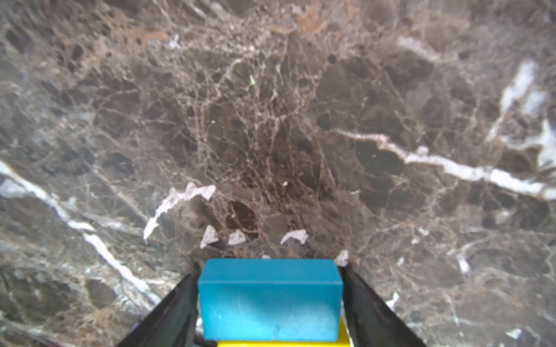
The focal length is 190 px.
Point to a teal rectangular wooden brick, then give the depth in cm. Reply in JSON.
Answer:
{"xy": [271, 300], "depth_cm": 8.2}

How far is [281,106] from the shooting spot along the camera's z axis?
2.99 inches

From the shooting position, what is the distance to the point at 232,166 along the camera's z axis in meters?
0.082

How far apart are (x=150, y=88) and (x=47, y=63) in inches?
1.54

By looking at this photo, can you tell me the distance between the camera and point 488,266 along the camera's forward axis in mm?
92

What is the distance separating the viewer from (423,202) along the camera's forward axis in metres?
0.085

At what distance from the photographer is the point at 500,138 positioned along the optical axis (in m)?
0.078

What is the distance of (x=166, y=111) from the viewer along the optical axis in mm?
77

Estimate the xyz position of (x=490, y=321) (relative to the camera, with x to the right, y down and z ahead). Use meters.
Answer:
(0.114, 0.072, 0.101)

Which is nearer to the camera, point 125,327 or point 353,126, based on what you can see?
point 353,126

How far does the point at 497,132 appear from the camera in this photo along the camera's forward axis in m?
0.077

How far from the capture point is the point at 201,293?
0.082 meters

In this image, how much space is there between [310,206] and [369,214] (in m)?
0.027

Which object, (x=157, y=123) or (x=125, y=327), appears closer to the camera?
(x=157, y=123)

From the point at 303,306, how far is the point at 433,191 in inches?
2.85

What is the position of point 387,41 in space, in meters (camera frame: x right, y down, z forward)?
(0.042, -0.044, 0.070)
